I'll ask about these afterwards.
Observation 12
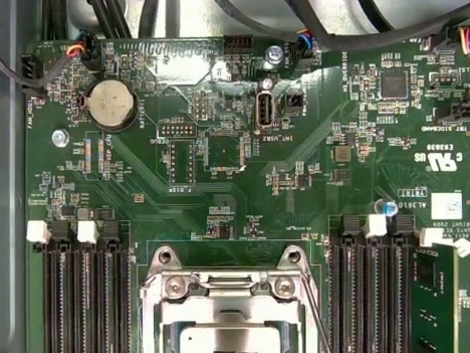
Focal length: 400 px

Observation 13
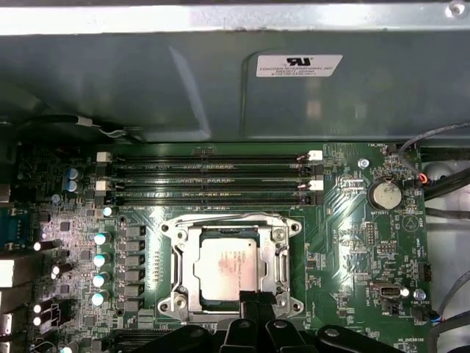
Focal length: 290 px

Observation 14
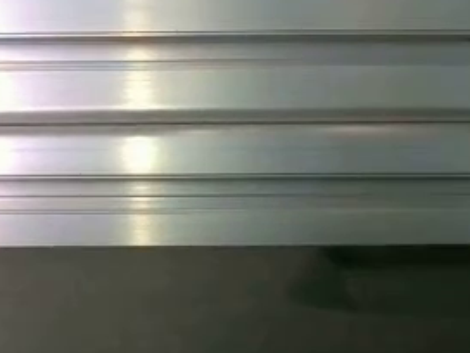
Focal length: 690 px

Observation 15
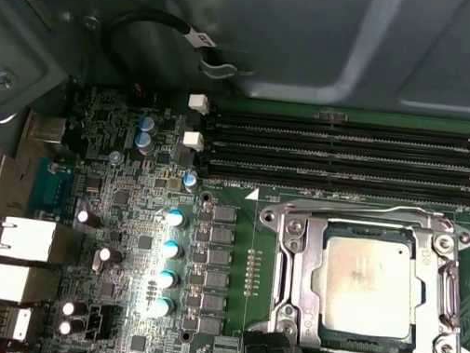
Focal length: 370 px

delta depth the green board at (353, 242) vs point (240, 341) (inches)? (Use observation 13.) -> 4.5
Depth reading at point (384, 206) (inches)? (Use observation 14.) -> 8.0
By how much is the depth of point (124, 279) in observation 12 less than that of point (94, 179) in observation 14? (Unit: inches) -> 1.7
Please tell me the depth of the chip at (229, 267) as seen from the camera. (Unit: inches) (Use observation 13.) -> 7.9
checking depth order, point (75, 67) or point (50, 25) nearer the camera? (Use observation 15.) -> point (50, 25)
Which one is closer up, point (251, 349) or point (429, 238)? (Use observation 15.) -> point (251, 349)
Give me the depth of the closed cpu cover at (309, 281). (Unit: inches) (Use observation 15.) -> 6.5
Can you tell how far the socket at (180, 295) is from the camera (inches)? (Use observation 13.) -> 7.9
